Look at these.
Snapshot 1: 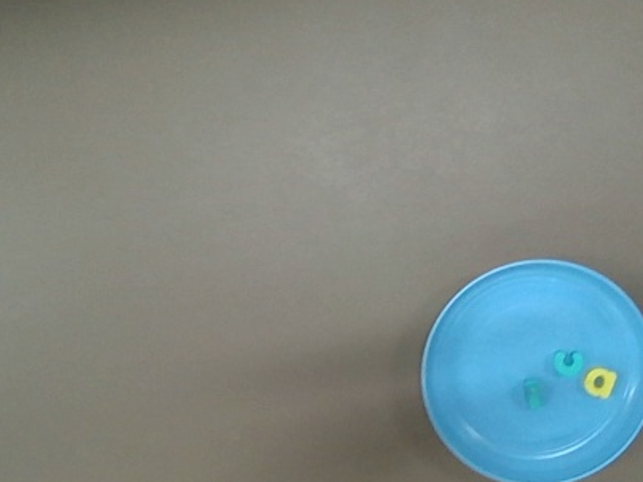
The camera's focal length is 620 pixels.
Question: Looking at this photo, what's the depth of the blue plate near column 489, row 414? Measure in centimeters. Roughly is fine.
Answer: It's 52 centimeters away.

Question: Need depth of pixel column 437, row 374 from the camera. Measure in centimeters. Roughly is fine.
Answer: 52 centimeters.

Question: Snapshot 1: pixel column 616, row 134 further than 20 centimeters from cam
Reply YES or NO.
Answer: YES

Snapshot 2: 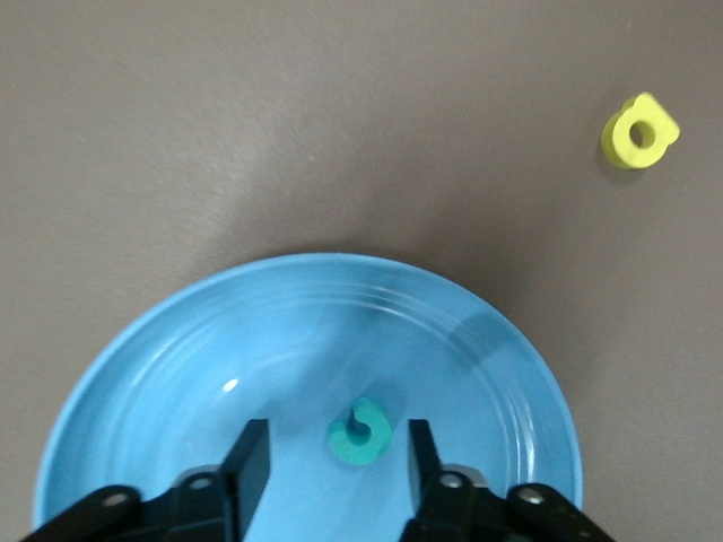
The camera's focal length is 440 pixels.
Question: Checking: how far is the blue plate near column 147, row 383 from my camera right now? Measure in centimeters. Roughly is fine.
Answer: I'd estimate 16 centimeters.

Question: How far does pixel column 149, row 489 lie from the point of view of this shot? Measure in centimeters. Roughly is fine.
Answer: About 17 centimeters from the camera.

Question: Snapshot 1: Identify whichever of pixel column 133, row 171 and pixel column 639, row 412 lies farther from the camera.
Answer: It would be pixel column 133, row 171.

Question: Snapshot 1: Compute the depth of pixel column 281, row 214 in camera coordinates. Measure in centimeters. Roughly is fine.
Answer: Its depth is about 55 centimeters.

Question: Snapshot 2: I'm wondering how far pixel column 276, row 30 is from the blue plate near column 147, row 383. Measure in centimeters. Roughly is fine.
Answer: I'd say 14 centimeters.

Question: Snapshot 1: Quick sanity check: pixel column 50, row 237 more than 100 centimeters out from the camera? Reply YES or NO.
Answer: NO

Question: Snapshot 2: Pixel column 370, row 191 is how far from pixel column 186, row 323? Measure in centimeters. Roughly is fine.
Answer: I'd say 8 centimeters.

